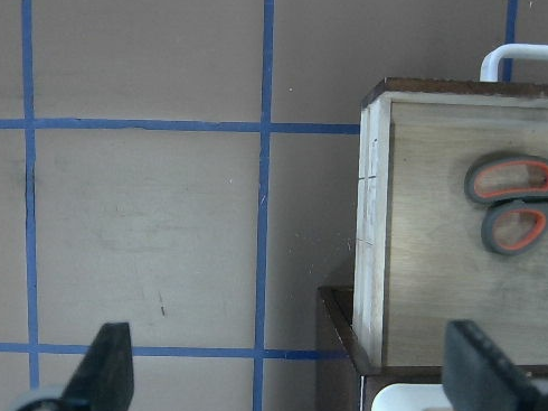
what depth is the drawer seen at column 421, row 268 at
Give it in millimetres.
421 mm
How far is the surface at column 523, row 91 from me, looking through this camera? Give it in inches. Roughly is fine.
14 in
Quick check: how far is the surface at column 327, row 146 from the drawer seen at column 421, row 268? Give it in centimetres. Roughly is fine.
17 cm
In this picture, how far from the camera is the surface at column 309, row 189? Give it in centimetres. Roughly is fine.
54 cm
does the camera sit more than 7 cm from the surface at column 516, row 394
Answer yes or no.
Yes
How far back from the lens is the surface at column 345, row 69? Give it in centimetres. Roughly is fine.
52 cm
